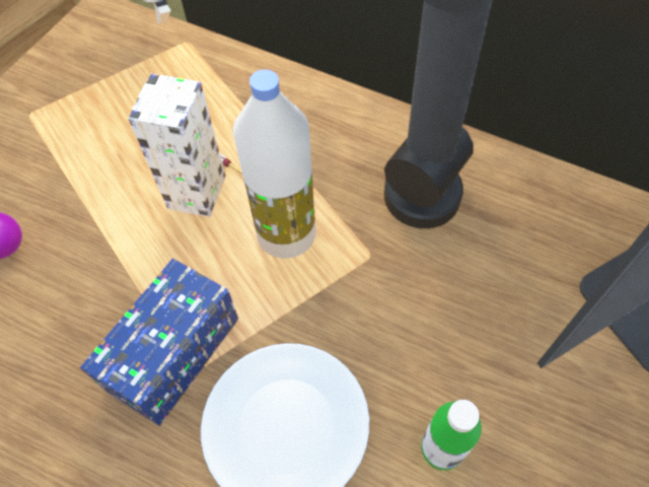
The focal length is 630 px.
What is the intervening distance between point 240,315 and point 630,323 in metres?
0.535

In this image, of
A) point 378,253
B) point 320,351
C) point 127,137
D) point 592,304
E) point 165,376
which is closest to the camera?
point 592,304

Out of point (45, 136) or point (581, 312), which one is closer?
point (581, 312)

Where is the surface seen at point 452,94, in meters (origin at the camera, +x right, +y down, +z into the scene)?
(0.149, -0.173, 0.722)

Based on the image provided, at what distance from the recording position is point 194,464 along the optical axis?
0.775 meters

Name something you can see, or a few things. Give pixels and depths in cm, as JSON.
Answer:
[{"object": "box", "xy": [178, 143], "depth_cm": 80.5}, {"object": "plate", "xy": [285, 420], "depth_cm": 79.4}, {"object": "bottle", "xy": [451, 434], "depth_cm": 65.6}]

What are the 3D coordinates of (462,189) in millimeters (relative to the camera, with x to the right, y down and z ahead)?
(207, -81, 930)

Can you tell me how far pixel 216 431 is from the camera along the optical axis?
78.0 centimetres

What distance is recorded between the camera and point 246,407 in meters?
0.803

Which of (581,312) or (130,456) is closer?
(581,312)

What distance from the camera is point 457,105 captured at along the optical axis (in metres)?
0.740

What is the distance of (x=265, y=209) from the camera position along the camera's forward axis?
80.8 cm

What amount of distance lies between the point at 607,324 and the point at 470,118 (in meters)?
0.735

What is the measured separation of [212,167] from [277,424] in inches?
14.69

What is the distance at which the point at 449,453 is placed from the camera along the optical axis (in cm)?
68.0

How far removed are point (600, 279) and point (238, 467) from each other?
21.78 inches

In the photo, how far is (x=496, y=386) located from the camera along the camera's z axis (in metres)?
0.811

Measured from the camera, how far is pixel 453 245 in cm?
91.9
